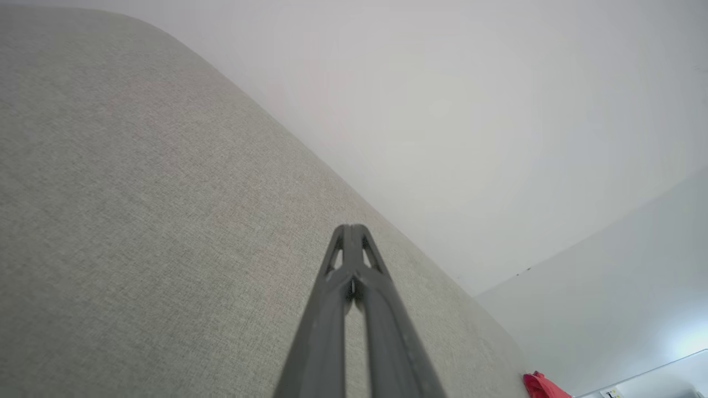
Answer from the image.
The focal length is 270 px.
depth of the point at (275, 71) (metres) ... 0.543
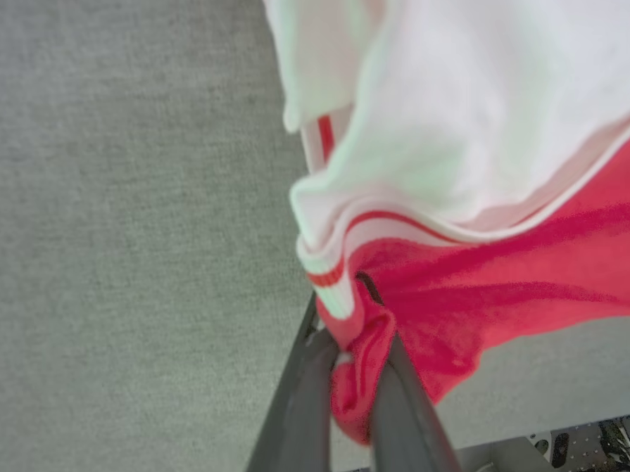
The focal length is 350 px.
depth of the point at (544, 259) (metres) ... 0.111
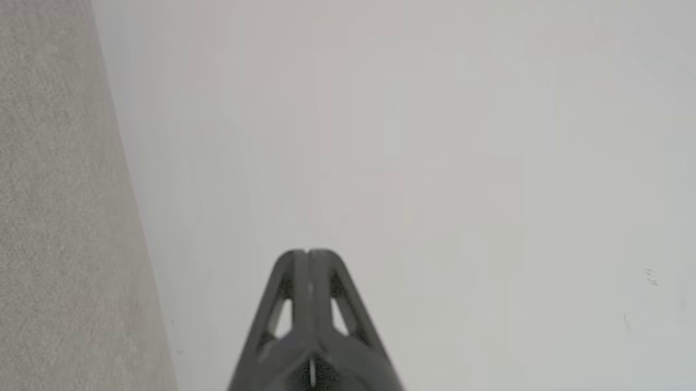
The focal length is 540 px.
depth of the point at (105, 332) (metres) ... 0.342
